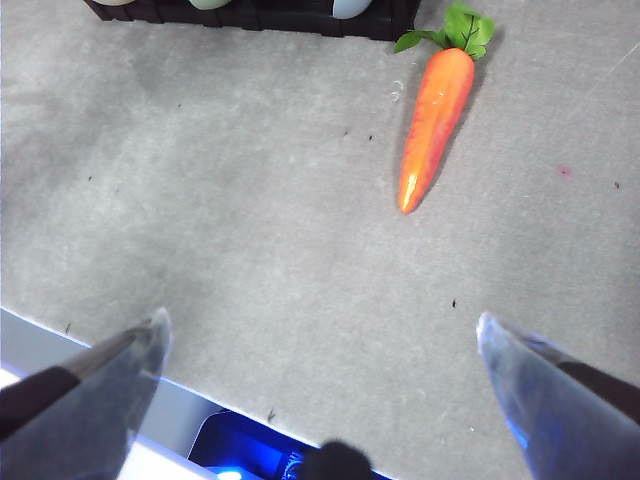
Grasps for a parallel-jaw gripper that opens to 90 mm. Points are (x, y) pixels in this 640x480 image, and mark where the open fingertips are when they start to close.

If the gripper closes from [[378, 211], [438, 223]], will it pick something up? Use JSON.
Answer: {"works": false, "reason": "slips"}

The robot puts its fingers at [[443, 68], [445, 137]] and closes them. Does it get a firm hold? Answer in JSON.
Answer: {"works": false, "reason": "finger_hits_object"}

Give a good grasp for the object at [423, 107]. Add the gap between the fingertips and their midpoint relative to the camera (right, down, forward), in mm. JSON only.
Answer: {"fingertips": [[399, 132], [461, 145]], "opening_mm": 54, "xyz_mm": [86, -84, 380]}

